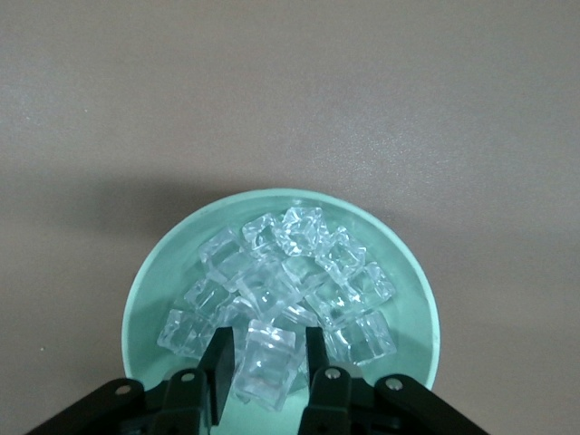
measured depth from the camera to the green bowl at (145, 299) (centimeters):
15.5
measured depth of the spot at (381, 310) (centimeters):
16.7
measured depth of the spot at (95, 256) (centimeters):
19.5
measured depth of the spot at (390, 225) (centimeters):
19.3
